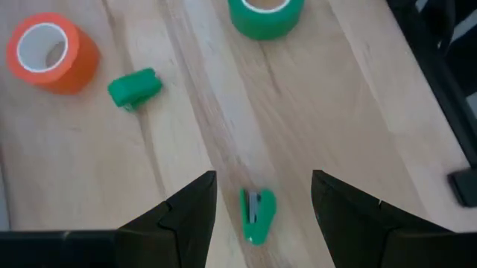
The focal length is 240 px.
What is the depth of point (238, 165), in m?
0.193
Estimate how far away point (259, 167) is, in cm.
19.1
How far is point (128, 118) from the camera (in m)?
0.207
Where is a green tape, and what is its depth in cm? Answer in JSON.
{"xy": [264, 24], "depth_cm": 18.8}
